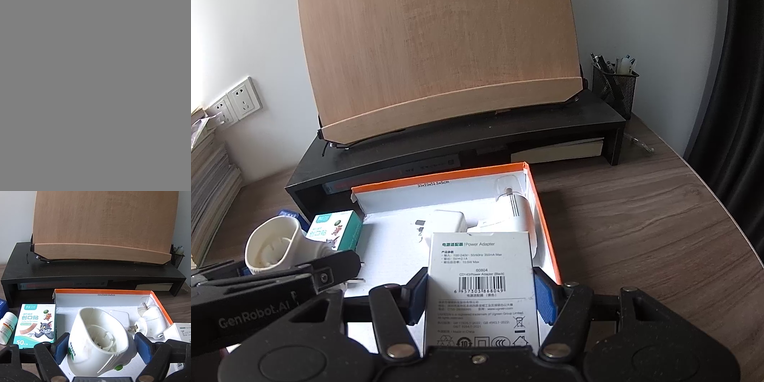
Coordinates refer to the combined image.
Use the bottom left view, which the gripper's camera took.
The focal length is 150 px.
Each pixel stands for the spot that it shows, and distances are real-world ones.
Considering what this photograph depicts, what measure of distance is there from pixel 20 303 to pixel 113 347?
271 millimetres

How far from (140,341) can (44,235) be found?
28.7 cm

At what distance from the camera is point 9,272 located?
26.8cm

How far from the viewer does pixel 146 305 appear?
1.089 ft

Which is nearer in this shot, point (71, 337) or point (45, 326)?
point (71, 337)

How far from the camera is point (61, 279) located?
291 millimetres

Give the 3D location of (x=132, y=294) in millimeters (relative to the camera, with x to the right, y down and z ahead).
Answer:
(85, 18, 337)

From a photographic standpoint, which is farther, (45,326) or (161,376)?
(45,326)

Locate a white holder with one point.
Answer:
(97, 343)

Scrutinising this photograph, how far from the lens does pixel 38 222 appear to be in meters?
0.285

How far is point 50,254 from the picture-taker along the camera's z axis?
30.8cm

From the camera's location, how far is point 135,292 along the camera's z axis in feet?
1.104

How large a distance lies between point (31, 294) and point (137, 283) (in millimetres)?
276

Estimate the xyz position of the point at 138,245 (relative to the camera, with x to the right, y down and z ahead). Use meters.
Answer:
(0.113, -0.113, 0.378)

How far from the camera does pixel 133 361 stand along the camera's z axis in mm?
239

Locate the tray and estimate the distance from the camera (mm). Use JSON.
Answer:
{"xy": [104, 292], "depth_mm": 320}

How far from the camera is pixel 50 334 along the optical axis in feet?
0.737

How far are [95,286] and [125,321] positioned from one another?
0.140m

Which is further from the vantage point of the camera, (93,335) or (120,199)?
(120,199)
